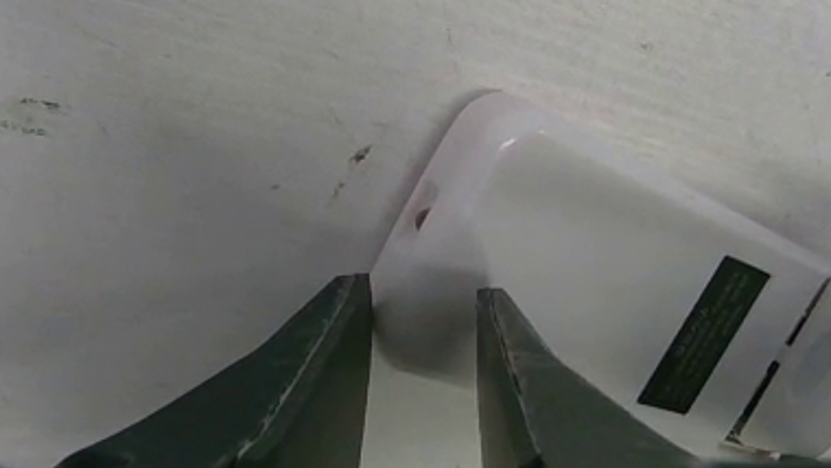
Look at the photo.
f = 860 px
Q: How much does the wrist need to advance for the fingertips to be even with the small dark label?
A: 1.8 centimeters
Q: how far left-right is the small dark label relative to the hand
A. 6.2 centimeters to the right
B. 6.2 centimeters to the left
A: A
